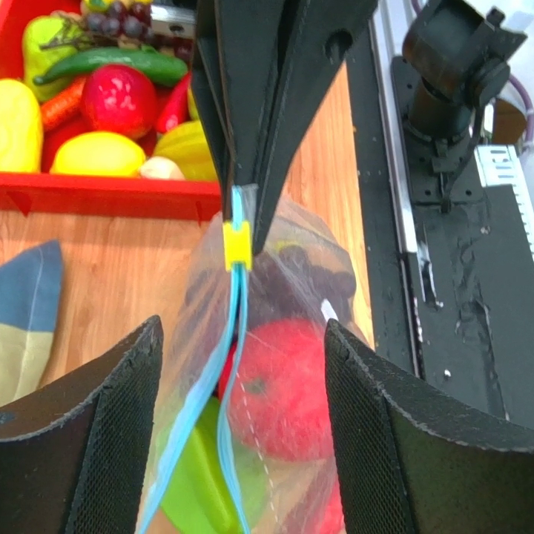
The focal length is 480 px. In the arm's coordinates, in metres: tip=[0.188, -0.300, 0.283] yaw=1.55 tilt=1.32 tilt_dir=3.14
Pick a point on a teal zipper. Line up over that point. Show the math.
Teal zipper: pixel (238, 300)
Spot straight below the gripper: (267, 438)
Gap right in the image: about -0.003 m
Gap up in the image: about 0.022 m
Image right, in the arm's axes = (cos(yaw), sin(yaw)) = (cos(1.55), sin(1.55)) = (0.021, 1.000)
Image up, in the arm's axes = (-sin(yaw), cos(yaw)) = (-1.000, 0.021)
Move = gap right * image right + gap up * image up = -0.003 * (0.021, 1.000) + 0.022 * (-1.000, 0.021) = (-0.022, -0.003) m
New position = tip + move = (0.188, -0.300) + (-0.022, -0.003) = (0.166, -0.303) m
Length of the move = sqrt((-0.022)^2 + (-0.003)^2) = 0.022 m
Lined up to begin with (within 0.02 m)? 0.022 >= 0.02, so no
